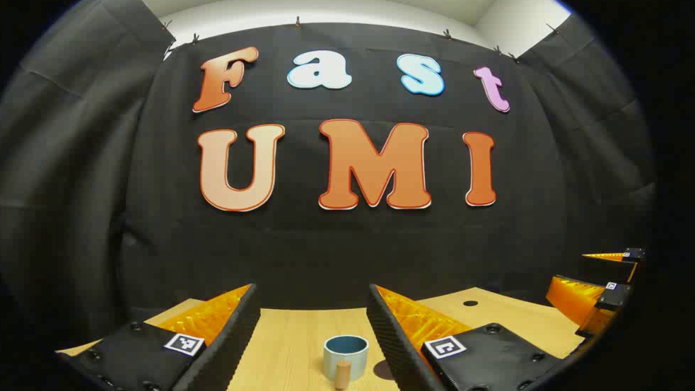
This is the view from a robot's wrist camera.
Q: Please report the distance between the lens and pixel 314,129. (in cm) Round it. Just the number.
A: 65
Q: What's the distance from my viewpoint to pixel 442,78 (cm)? Round it. Just the number.
A: 72
Q: the camera and pixel 156,202 more than 100 cm apart?
A: no
Q: depth of pixel 283,274
(in cm) Round it. Just the number.
A: 62
Q: From the camera, how far is pixel 236,182 (cm)? Round it. Just the number.
A: 62
Q: Quick one: depth of pixel 243,252 (cm)? Round it. Just the number.
A: 61
Q: What's the distance from my viewpoint to pixel 193,91 (cm)? Round it. Just the number.
A: 60
